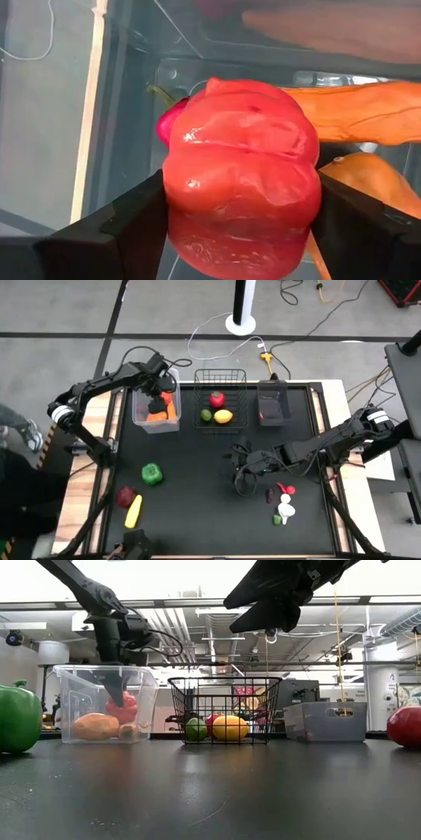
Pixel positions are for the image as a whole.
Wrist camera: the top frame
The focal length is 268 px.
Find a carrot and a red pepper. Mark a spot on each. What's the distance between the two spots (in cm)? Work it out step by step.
Carrot: at (376, 113), depth: about 14.4 cm
Red pepper: at (241, 177), depth: about 8.1 cm
Gap across the image: about 8.4 cm
Depth gap = 14.4 - 8.1 = 6.3 cm
Total distance = sqrt(gap across the image^2 + depth gap^2) = sqrt(8.4^2 + 6.3^2) = 10.5 cm
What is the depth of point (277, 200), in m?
0.08
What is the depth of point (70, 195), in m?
0.23
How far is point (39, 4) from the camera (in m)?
0.21
